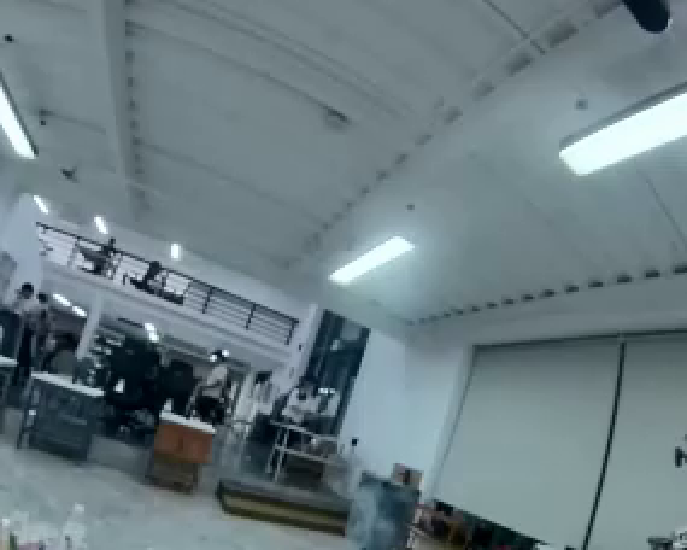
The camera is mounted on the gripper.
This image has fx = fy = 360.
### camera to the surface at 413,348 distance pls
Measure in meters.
The surface at 413,348 sits about 4.736 meters away.

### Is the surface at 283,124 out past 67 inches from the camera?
yes

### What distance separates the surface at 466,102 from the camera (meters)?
Approximately 1.902 meters.

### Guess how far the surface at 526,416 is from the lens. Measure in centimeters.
I'd estimate 304.2 centimeters.

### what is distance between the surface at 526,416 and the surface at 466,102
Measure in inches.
About 103.9 inches apart.

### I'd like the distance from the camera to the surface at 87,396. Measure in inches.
Around 116.4 inches.

